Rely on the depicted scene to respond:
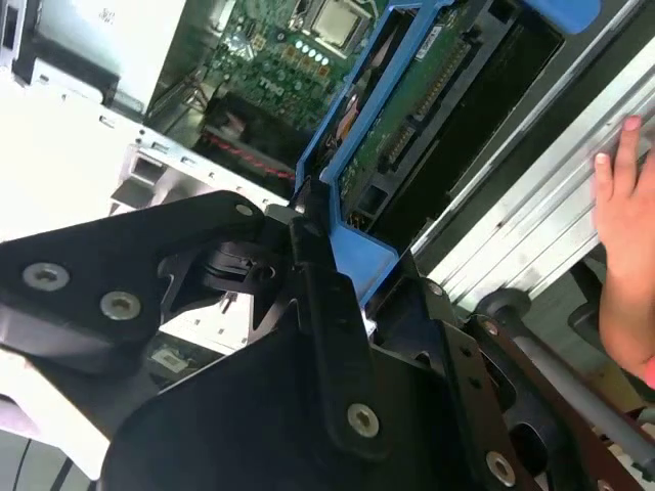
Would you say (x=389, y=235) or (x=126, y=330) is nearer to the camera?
(x=126, y=330)

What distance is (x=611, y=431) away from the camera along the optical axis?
0.51m

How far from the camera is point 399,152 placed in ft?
0.40

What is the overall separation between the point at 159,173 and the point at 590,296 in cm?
85.5

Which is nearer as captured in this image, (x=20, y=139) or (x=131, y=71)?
(x=131, y=71)

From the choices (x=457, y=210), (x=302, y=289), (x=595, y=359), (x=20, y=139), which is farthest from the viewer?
(x=595, y=359)

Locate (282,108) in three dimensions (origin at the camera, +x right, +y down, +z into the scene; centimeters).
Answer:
(-4.6, -14.1, 42.9)

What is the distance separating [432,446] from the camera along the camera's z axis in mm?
75

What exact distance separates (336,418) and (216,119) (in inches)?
11.88

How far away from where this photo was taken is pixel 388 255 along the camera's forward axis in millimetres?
125

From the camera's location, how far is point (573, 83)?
26.6cm

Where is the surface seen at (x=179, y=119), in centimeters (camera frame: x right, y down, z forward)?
(-12.6, -10.6, 34.8)

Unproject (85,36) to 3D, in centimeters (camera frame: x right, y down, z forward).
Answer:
(-15.7, -13.5, 26.1)

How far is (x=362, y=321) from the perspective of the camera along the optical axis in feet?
0.29

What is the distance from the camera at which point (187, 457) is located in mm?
57

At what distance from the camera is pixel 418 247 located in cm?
34.2

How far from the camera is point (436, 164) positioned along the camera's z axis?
0.399ft

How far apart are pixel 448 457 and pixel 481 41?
3.94 inches

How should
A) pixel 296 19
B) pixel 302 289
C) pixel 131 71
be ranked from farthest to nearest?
pixel 296 19 → pixel 131 71 → pixel 302 289

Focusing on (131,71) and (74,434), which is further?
(131,71)

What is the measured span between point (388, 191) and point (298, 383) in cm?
7.1

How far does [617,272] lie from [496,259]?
15.9cm

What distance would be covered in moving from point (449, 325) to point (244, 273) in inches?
2.22
